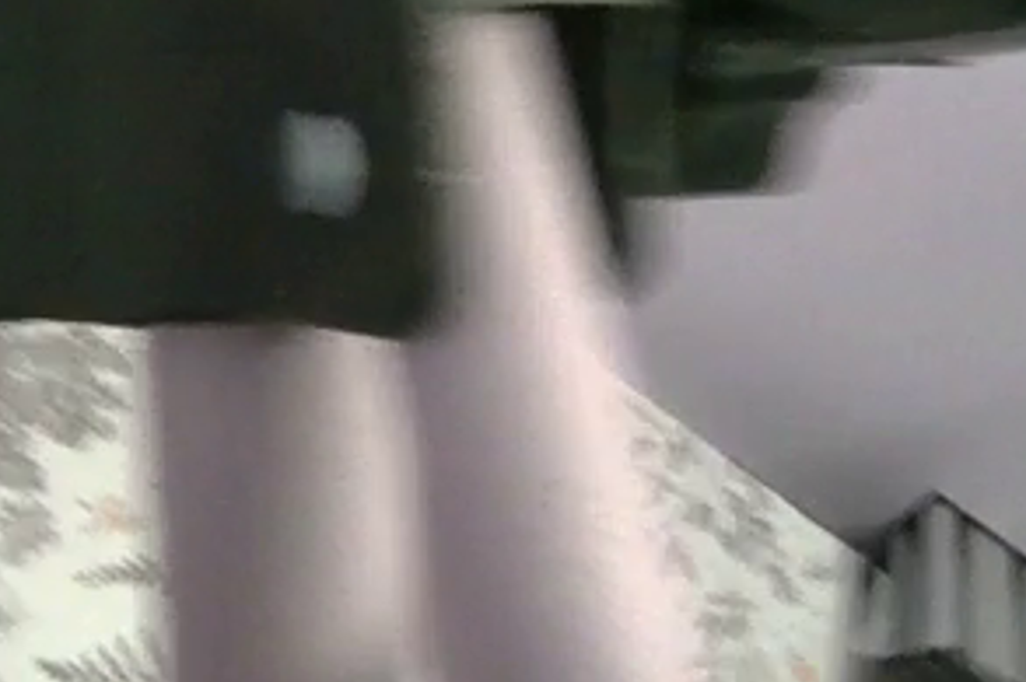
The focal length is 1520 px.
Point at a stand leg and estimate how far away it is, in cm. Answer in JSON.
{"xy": [565, 631], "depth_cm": 8.2}
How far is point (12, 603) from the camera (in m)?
0.386
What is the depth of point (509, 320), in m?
0.084
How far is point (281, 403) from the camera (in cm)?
10.2
